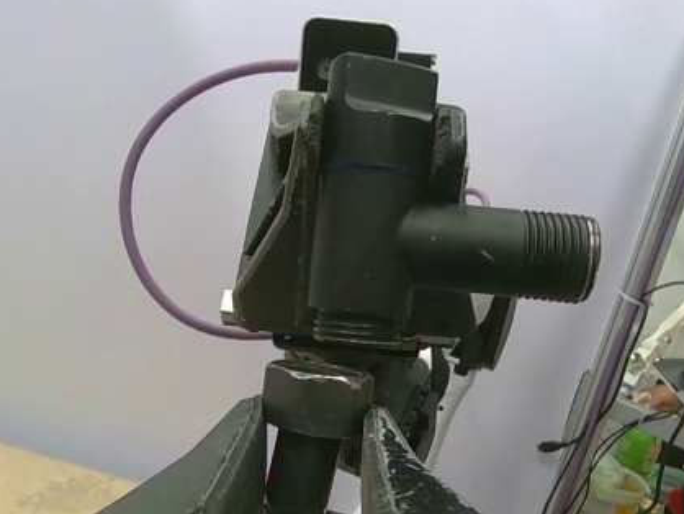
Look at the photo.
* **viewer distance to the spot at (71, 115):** 0.862 metres
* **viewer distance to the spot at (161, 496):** 0.087 metres
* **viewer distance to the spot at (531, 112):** 0.795 metres
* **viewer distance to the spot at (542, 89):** 0.791 metres
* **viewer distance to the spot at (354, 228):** 0.141 metres
